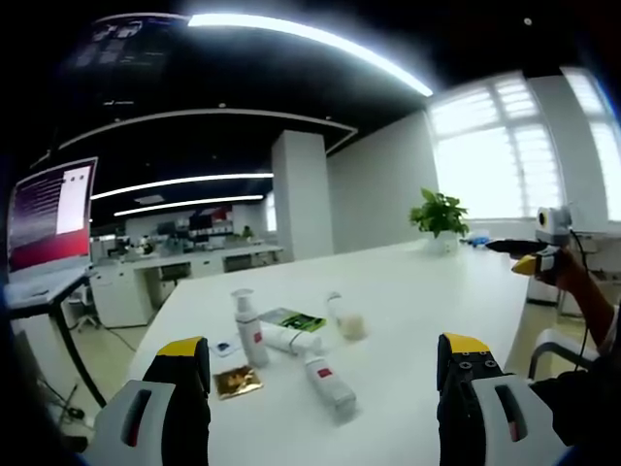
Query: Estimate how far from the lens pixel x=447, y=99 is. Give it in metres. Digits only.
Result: 1.76
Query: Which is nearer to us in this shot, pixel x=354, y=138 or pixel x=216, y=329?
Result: pixel x=216, y=329
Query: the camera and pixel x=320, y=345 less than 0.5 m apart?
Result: yes
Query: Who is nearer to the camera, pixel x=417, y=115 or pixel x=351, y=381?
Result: pixel x=351, y=381
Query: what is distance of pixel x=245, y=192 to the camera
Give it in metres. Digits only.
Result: 5.39
